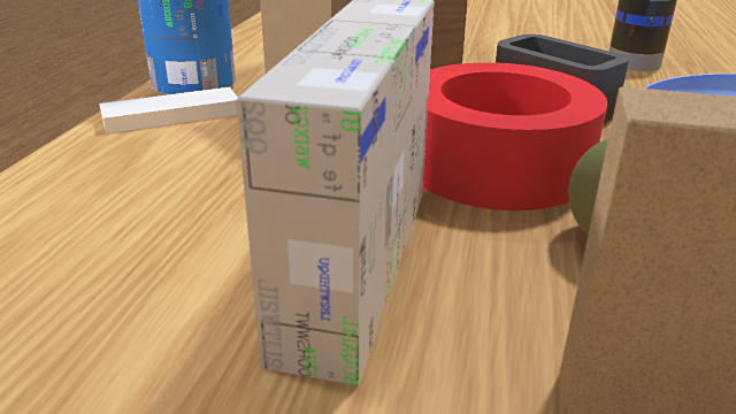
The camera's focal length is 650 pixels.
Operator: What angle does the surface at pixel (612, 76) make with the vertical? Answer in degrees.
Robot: Around 0°.
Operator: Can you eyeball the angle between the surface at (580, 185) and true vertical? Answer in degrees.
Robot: Around 13°.
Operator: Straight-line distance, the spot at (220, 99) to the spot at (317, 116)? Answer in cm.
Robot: Around 29.9 centimetres.
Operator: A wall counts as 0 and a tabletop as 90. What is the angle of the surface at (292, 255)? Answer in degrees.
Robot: Around 0°.
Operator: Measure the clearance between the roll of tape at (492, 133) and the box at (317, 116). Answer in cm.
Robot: Around 0.7 centimetres.
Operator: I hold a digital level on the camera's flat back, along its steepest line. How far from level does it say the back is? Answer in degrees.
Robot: Around 61°.
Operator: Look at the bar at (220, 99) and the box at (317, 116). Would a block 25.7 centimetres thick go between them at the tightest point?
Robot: Nope.
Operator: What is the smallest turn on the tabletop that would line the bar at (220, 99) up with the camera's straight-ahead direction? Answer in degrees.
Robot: Around 65°.
